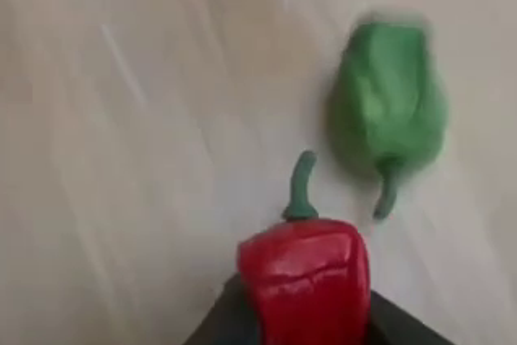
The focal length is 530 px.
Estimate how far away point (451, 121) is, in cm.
13.2
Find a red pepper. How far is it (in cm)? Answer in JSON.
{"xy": [304, 316], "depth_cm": 9.0}
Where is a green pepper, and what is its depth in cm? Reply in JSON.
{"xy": [391, 104], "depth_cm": 10.9}
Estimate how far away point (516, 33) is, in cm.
13.7
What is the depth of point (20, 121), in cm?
12.5
